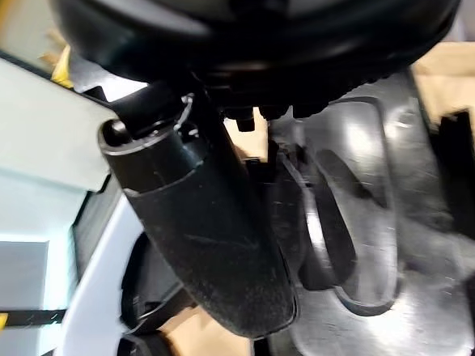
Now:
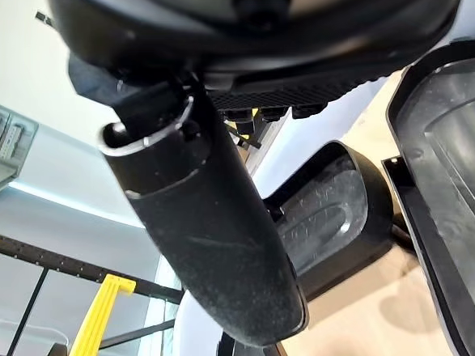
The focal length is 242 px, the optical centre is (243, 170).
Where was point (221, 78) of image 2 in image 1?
on the gripper
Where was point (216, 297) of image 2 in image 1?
on the gripper
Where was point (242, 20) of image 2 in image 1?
on the gripper
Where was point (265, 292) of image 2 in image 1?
on the gripper
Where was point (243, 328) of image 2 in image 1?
on the gripper
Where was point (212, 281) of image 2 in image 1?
on the gripper
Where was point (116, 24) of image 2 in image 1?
on the gripper
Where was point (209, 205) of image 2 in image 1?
on the gripper
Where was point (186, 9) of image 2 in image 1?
on the gripper
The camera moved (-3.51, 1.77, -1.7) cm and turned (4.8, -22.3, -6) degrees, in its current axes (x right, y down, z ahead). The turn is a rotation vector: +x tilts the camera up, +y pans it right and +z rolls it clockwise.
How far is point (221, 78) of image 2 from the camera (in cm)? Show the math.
In image 1: it moves with the camera, so can't triangulate
Depth by eye ≈ 5.7 cm
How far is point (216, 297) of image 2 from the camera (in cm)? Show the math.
In image 1: it moves with the camera, so can't triangulate
Depth by eye ≈ 8.4 cm
